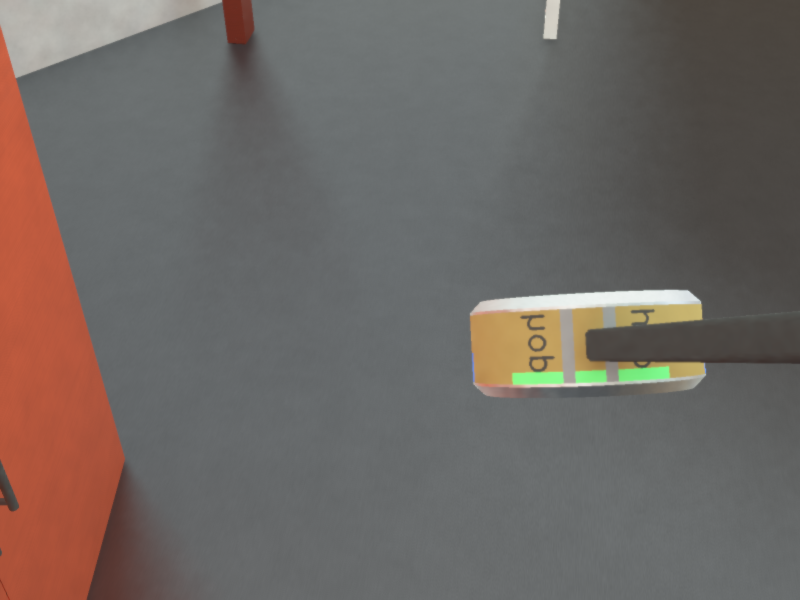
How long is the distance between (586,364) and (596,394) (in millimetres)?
11

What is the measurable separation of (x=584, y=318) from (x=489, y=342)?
3.8cm

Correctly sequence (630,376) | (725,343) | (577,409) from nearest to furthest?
(725,343)
(630,376)
(577,409)

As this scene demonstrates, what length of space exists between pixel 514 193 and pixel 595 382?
1869 mm

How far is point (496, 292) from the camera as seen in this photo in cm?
190.0

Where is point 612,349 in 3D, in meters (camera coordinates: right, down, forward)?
(0.068, 0.016, 0.313)

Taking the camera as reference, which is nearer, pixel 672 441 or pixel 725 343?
pixel 725 343

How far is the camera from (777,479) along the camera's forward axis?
5.040ft

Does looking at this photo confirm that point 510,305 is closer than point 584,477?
Yes

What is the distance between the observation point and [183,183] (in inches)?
87.09

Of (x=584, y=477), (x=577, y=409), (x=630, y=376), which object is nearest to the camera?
(x=630, y=376)

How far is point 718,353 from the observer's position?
29.3cm

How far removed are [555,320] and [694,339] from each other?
0.161 ft

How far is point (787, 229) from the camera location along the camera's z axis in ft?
6.72

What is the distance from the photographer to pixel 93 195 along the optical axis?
2178 mm

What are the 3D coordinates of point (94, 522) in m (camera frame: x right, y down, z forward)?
(-0.444, 0.324, 1.420)

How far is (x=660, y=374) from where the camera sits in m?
0.33

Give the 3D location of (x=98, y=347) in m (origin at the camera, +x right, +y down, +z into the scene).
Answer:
(-0.553, 0.087, 1.791)

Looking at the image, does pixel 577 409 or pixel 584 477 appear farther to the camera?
pixel 577 409

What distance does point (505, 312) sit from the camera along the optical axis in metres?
0.34

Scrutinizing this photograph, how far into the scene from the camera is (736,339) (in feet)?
0.95

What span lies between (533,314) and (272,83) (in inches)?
92.58

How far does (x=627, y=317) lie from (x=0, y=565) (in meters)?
0.97
